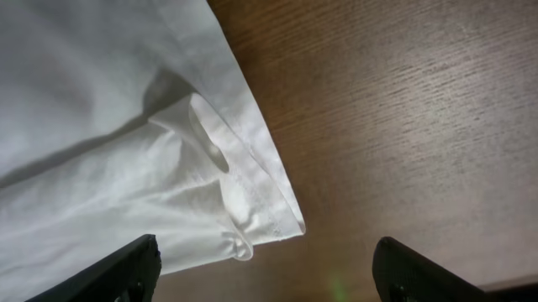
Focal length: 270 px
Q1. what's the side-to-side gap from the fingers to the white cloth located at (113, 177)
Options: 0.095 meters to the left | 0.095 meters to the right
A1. 0.095 meters to the left

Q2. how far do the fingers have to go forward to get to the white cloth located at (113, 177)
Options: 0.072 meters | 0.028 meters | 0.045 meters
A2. 0.072 meters

